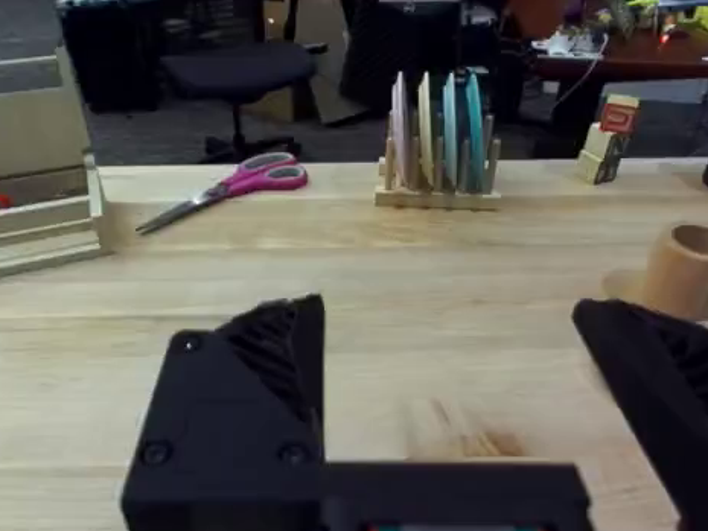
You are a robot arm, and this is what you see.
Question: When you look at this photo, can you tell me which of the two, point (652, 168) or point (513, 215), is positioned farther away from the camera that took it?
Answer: Point (652, 168) is the more distant one.

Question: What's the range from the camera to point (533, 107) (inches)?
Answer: About 123.9 inches from the camera.

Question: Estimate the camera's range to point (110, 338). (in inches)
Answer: Around 16.3 inches.

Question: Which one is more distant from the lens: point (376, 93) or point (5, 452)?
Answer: It would be point (376, 93).

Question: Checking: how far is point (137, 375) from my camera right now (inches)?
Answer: I'd estimate 15.2 inches.

